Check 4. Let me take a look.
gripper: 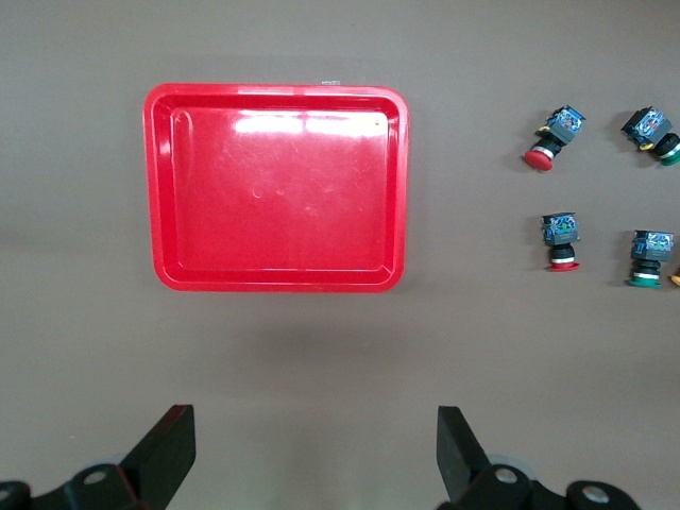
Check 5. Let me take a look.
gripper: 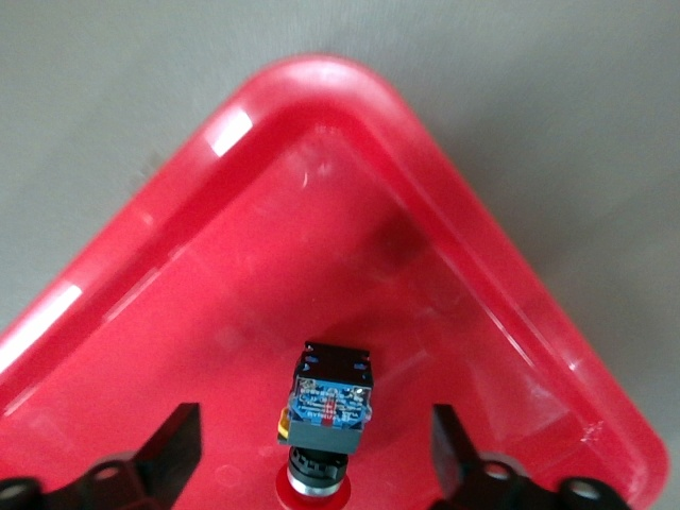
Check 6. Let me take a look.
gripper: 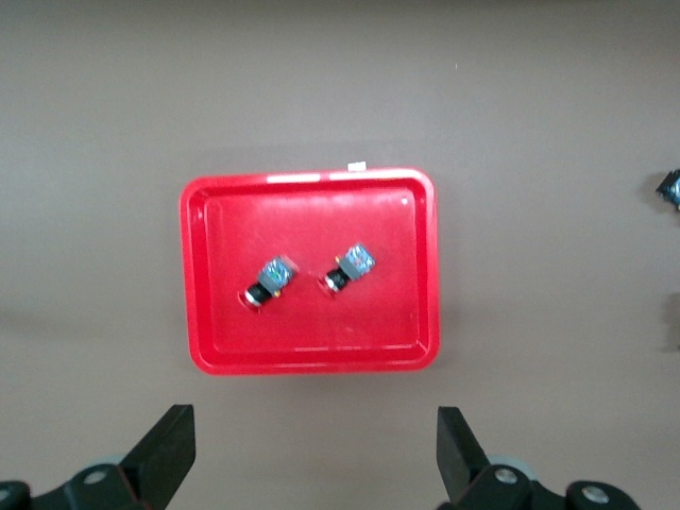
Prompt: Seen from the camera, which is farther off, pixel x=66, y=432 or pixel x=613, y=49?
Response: pixel x=66, y=432

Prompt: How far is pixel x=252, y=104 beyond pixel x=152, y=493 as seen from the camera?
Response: 428 mm

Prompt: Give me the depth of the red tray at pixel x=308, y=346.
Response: 571 mm

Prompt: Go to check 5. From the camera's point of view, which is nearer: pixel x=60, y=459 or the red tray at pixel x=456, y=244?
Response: the red tray at pixel x=456, y=244

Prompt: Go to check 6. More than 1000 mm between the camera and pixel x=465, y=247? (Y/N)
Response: N

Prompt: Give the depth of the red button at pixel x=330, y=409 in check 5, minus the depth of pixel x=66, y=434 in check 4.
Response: -444 mm

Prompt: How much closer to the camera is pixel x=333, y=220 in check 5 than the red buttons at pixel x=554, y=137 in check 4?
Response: 351 mm

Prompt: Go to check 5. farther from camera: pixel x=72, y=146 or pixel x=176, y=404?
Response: pixel x=176, y=404

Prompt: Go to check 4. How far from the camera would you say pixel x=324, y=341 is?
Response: 599 mm

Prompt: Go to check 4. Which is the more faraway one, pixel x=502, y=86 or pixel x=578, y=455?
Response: pixel x=578, y=455

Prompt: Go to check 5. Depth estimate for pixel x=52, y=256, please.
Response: 186 mm

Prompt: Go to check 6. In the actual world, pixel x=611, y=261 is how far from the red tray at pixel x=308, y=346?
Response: 423 mm

